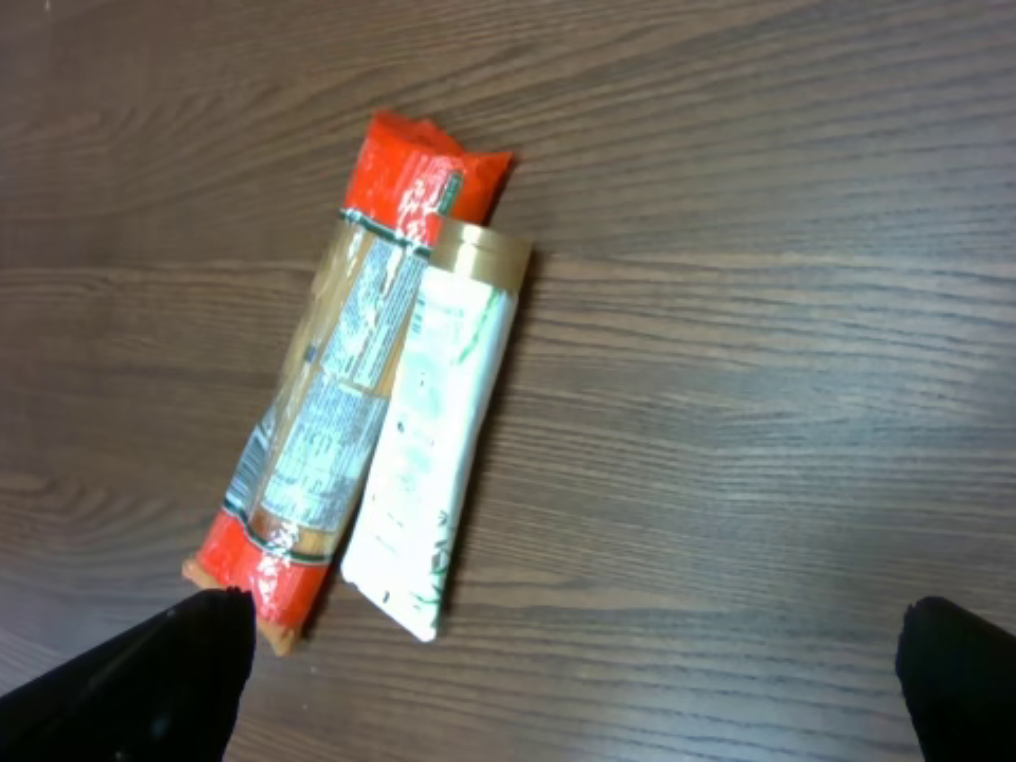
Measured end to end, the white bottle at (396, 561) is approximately 210 millimetres.
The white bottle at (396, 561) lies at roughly 362 millimetres from the camera.
